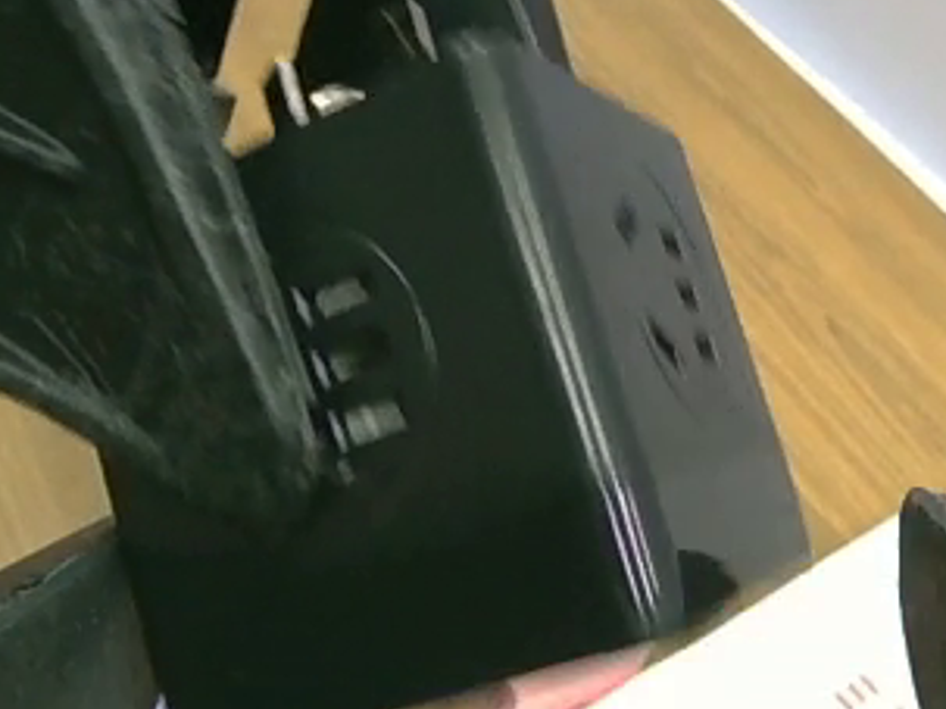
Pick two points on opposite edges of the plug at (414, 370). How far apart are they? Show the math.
Actual size ≈ 5.8 cm
Edge pixels: (334, 89), (503, 678)
Apparent size = sqrt((503 - 334)^2 + (678 - 89)^2) = 613 px
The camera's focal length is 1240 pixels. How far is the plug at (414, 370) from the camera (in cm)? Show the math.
Depth = focal length * actual size / apparent size = 1240 * 5.8 / 613 = 11.7 cm
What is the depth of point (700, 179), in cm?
63.1
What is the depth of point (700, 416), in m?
0.131
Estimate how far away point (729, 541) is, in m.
0.128
